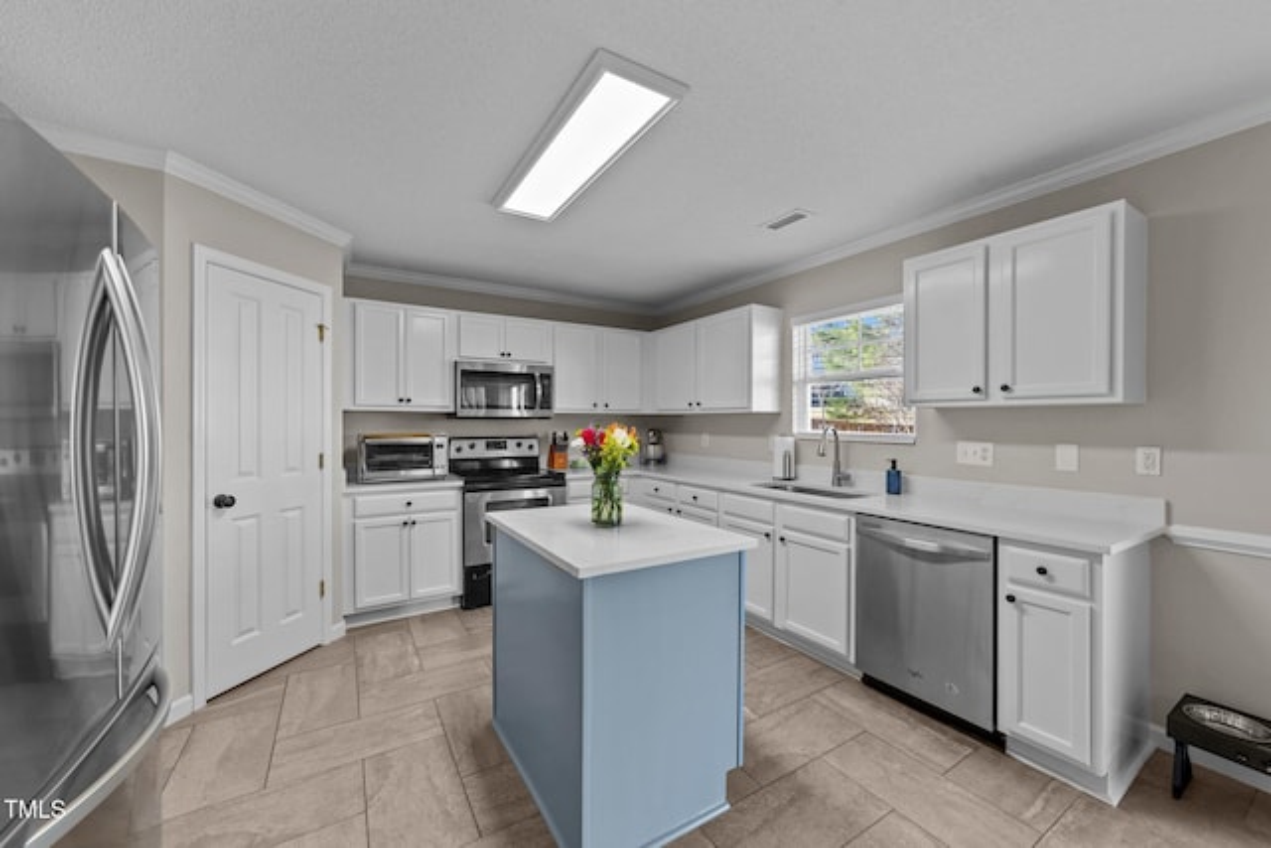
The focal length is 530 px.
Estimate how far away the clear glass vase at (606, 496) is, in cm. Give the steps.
Endpoints: (606, 472), (606, 527)
Physical size ~ 21.5 cm
Apparent size = 527 - 472 = 55 px
Distance from the camera = focal length * physical size / apparent size = 530 * 21.5 / 55 = 207.2 cm
